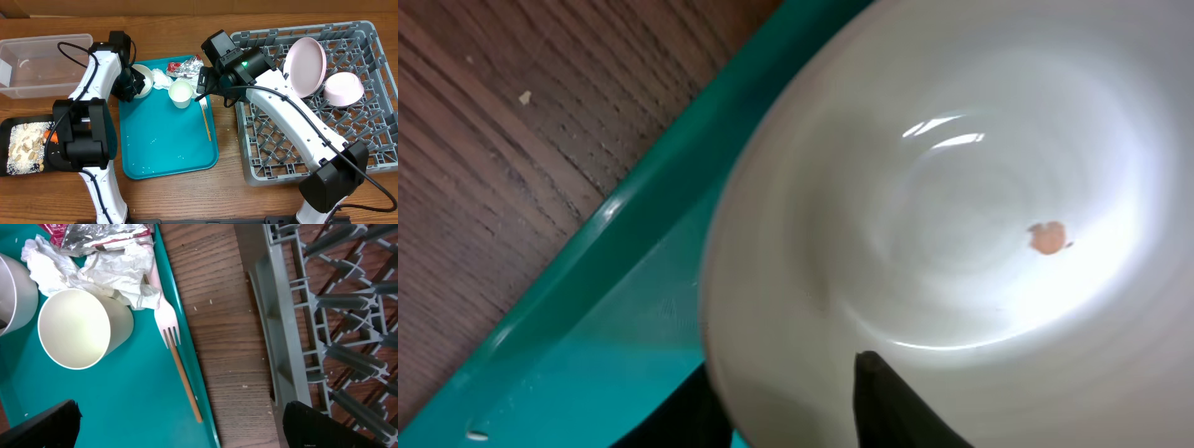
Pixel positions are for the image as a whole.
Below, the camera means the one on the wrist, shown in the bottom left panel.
Prompt: Give the distance from the end effector fingertips to the white cup located at (78,329). [m] Digits only.
Response: 0.20

Prompt: how far sideways is the crumpled napkins located at (113,269) from the tool tip
[m] Digits only. Use signs: + is right.
Response: -0.08

Prompt: Which way to the foil wrapper located at (102,227) from the tool tip, left or right?
Response: left

Prompt: how about the foil wrapper located at (102,227), up or down from the gripper's centerline in the gripper cam?
Response: up

Prompt: What's the straight-line gap from fingertip to the yellow-handled fork located at (178,357)? [m] Digits only.
Response: 0.18

Prompt: Which way in the onboard image, up or down, gets the tool pointing at the crumpled napkins located at (113,269)?
Response: up

